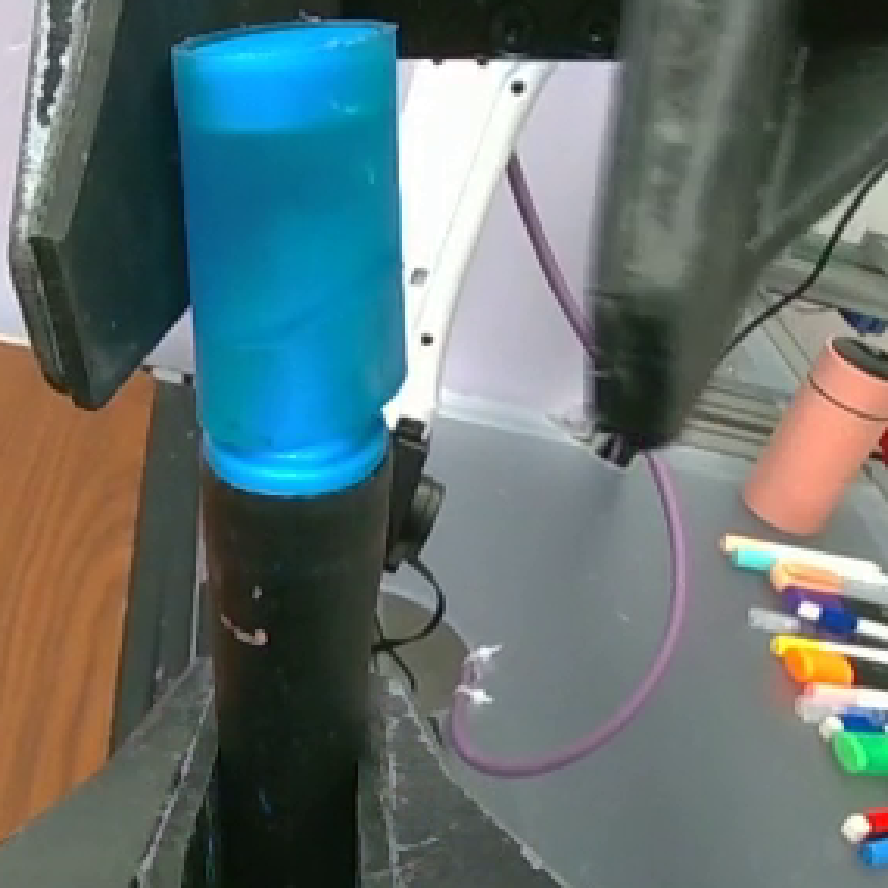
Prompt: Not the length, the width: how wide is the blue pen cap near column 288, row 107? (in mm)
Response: I'd put it at 17 mm.

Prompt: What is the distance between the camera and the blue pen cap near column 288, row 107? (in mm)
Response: It's roughly 90 mm from the lens.

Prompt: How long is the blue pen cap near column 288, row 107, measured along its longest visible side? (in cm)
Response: My estimate is 3.7 cm.

